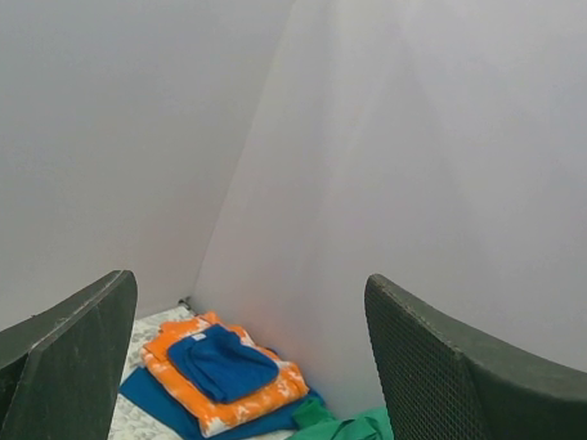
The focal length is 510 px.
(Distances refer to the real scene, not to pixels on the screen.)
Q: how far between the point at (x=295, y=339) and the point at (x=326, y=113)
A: 0.468 metres
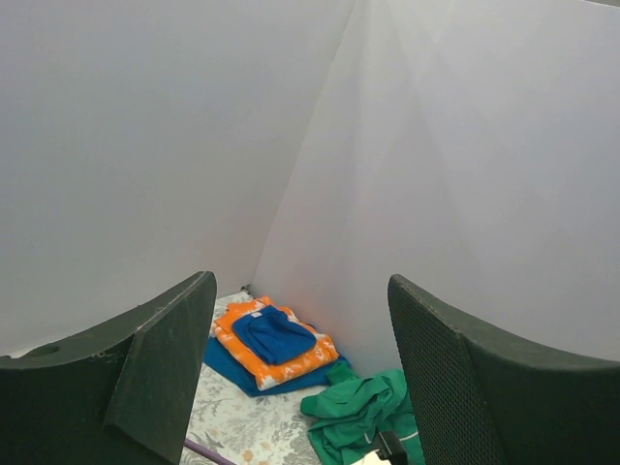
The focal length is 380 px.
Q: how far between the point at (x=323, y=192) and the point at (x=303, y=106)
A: 0.230 metres
